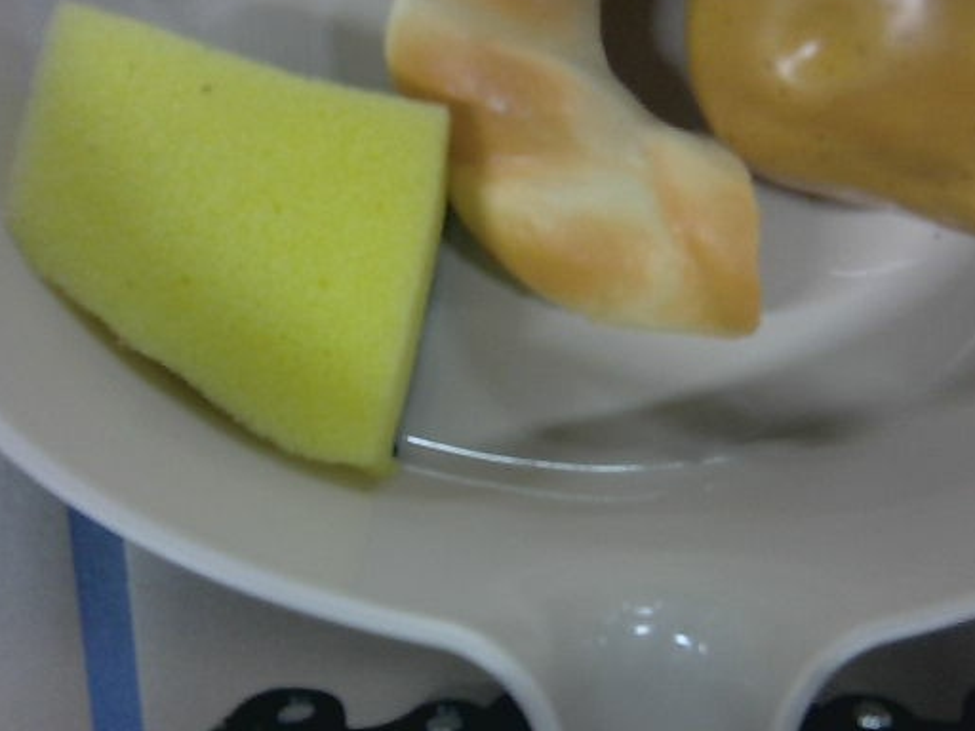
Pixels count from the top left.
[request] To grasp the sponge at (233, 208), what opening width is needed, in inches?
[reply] 2.6
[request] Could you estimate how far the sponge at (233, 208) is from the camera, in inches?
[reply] 5.4
